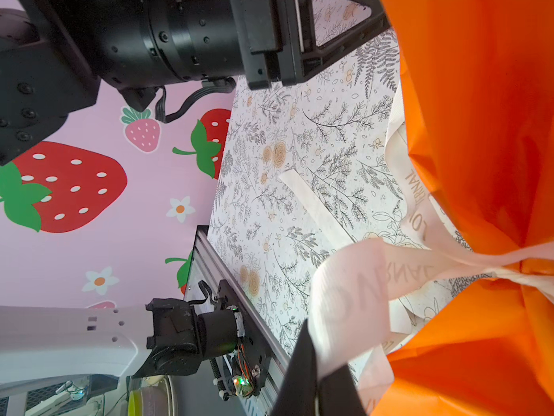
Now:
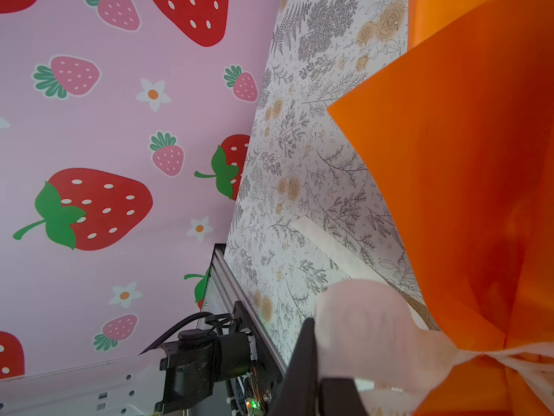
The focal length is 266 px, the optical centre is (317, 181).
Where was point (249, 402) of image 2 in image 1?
[237, 379]
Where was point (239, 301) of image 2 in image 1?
[224, 280]
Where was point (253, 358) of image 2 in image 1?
[240, 334]
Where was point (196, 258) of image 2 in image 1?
[177, 241]
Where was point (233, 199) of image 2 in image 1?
[215, 178]
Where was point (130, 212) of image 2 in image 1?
[102, 191]
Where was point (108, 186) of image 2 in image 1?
[76, 162]
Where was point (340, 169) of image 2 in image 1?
[328, 126]
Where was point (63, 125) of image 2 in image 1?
hidden
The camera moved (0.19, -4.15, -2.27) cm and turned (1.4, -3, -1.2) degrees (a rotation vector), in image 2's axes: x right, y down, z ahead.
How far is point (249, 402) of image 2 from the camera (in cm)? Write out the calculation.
In image 1: (237, 379)
Lens distortion: small, but non-square pixels can throw off triangulation
Depth by eye ≈ 41.8 cm
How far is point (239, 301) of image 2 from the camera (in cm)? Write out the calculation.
In image 1: (224, 280)
Lens distortion: small, but non-square pixels can throw off triangulation
Depth by eye ≈ 54.4 cm
